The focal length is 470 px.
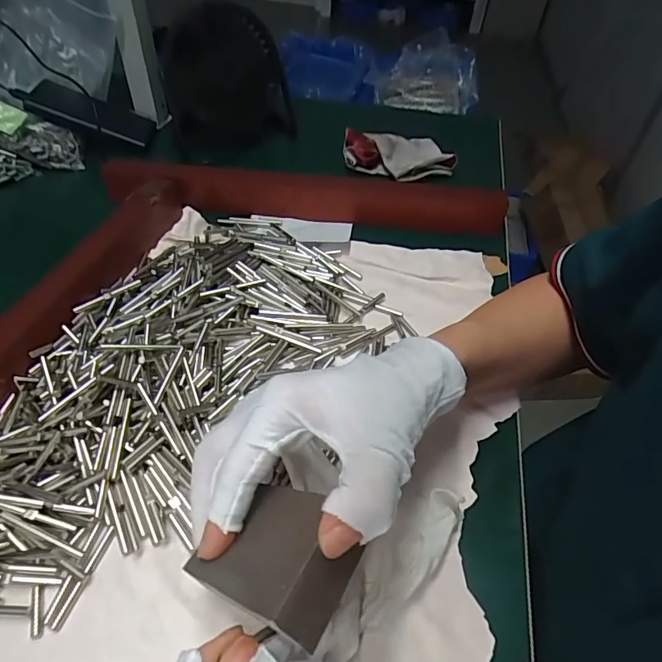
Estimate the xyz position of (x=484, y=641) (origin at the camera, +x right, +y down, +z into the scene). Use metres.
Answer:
(0.078, 0.158, 0.240)

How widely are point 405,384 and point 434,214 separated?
28.1 centimetres

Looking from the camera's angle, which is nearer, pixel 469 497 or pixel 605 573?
pixel 605 573

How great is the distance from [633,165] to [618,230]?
1.414 metres

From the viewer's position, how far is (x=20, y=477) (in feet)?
0.917

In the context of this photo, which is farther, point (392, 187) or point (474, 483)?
point (392, 187)

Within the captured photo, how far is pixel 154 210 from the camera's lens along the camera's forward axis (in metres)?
0.446

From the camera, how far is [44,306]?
0.348m

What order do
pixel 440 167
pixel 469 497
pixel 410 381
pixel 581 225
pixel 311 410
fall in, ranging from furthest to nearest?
pixel 581 225 > pixel 440 167 > pixel 469 497 > pixel 410 381 > pixel 311 410

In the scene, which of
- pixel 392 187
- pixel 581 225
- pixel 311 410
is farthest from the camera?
pixel 581 225

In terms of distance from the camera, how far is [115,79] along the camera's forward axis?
0.554m

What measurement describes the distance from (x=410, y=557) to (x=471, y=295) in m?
0.225

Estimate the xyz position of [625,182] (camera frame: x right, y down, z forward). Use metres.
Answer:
(0.909, -0.459, 1.456)

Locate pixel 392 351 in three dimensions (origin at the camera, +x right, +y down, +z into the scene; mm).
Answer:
(31, 11, 241)

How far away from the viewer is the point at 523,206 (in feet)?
4.880

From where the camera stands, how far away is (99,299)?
0.360 metres

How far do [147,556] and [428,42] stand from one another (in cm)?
137.2

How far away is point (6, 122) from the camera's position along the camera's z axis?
49.4cm

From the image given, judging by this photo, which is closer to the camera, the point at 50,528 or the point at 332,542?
the point at 332,542

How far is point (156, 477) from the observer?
28.7cm

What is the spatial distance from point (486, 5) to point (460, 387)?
92.29 inches

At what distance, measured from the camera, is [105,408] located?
0.302m

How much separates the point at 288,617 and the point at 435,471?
0.512 ft
